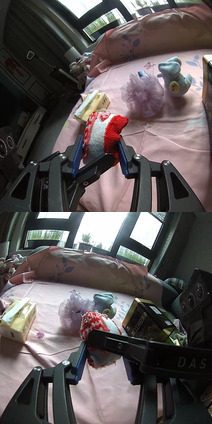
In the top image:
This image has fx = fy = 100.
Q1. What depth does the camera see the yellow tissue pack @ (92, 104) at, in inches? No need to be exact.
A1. 13 inches

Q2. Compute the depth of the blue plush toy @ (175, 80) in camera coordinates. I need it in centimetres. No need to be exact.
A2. 19 centimetres

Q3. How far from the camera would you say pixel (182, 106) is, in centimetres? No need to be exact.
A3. 20 centimetres

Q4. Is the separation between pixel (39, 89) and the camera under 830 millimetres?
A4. no

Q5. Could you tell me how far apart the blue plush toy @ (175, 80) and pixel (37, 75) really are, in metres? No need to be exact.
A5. 2.43 metres

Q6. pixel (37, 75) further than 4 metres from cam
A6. no

